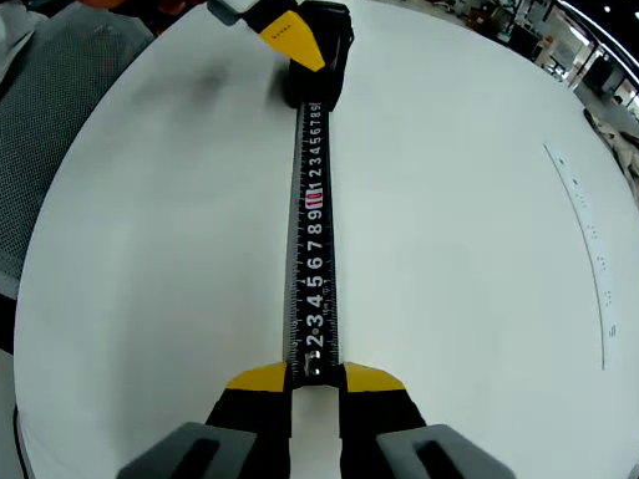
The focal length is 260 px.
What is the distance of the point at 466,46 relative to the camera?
349mm

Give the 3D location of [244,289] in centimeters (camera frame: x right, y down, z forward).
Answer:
(-4.1, 2.8, 14.0)

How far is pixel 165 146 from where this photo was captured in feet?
0.581

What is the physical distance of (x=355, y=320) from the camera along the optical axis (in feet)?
0.456

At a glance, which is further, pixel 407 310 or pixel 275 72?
pixel 275 72

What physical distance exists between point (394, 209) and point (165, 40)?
1.397 feet

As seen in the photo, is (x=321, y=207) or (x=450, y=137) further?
(x=450, y=137)

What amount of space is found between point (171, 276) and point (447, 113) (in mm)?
281

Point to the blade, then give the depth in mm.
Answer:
(313,233), 144 mm

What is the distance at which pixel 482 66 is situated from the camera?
31.5 cm

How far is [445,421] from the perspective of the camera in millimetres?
117

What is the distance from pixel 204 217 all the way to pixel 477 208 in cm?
19.8

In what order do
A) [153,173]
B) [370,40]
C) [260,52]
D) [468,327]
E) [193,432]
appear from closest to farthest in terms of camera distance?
[193,432], [468,327], [153,173], [260,52], [370,40]

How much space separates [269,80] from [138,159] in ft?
0.465

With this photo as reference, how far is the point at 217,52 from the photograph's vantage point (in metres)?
0.244

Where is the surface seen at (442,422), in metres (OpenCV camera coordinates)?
(0.074, 0.109, 0.117)

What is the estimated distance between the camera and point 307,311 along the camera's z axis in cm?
12.4

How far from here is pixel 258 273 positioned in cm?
14.5
